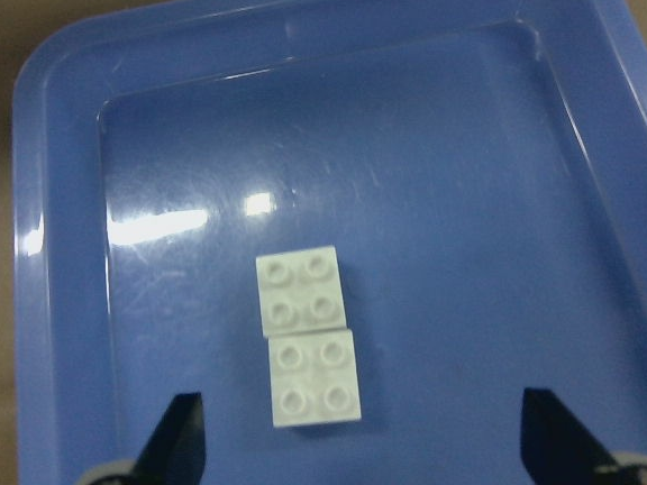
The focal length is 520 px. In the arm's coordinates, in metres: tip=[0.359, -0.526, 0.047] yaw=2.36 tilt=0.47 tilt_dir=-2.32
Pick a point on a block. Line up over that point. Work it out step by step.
Block: pixel (312, 366)
Going straight down, the gripper lands at: (356, 404)
Offset right in the image ≈ -0.016 m
Offset up in the image ≈ 0.013 m
Image right, in the arm's axes = (cos(yaw), sin(yaw)) = (cos(2.36), sin(2.36)) = (-0.710, 0.704)
Image up, in the arm's axes = (-sin(yaw), cos(yaw)) = (-0.704, -0.710)
Move = offset right × image right + offset up × image up = -0.016 × (-0.710, 0.704) + 0.013 × (-0.704, -0.710) = (0.002, -0.020) m
Goal = tip + move = (0.359, -0.526) + (0.002, -0.020) = (0.361, -0.546) m
Distance to move = √(0.002² + (-0.020)²) = 0.02010 m
Lined up to begin with (within 0.02 m)? 0.02010 ≥ 0.02, so no
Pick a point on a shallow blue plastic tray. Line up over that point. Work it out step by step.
Shallow blue plastic tray: pixel (455, 117)
Going straight down, the gripper lands at: (356, 404)
Offset right in the image ≈ 0.052 m
Offset up in the image ≈ 0.125 m
Image right, in the arm's axes = (cos(yaw), sin(yaw)) = (cos(2.36), sin(2.36)) = (-0.710, 0.704)
Image up, in the arm's axes = (-sin(yaw), cos(yaw)) = (-0.704, -0.710)
Move = offset right × image right + offset up × image up = 0.052 × (-0.710, 0.704) + 0.125 × (-0.704, -0.710) = (-0.125, -0.052) m
Goal = tip + move = (0.359, -0.526) + (-0.125, -0.052) = (0.234, -0.578) m
Distance to move = √((-0.125)² + (-0.052)²) = 0.135 m
Lined up to begin with (within 0.02 m)? 0.135 ≥ 0.02, so no
